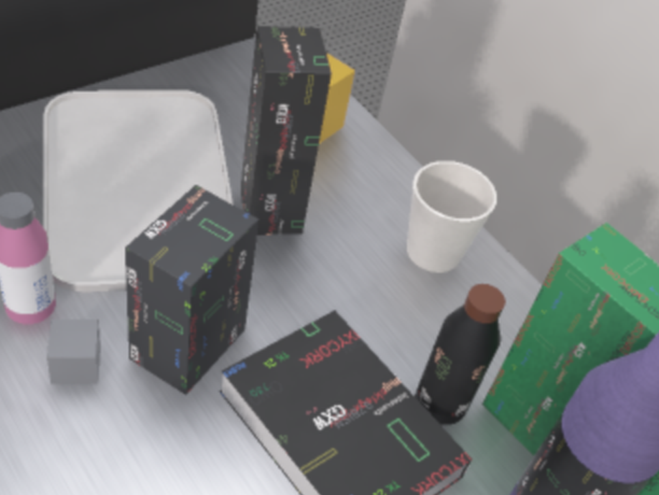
Q1. Give me the depth of the tray located at (122, 174). Report lengths in m.
A1. 0.962m

Q2. For the log: distance between the bottle located at (613, 438) and the box located at (284, 126) (m)?
A2. 0.401m

Q3. The box located at (284, 126) — depth (m)?
A3. 0.831m

Q4. Estimate the camera's range to point (439, 183). Report lengths in m.
A4. 0.933m

Q5. What's the camera depth reading for point (88, 113) (m)?
A5. 1.019m

Q6. Is the distance from the camera to the bottle located at (613, 438) smaller than the distance from the camera to point (219, 219)?
A6. yes

Q7. In this picture, how far from the camera is point (417, 438) (m)?
A7. 0.763m

Q8. What's the z-distance of point (86, 458) from the camera (m)?
A8. 0.741m

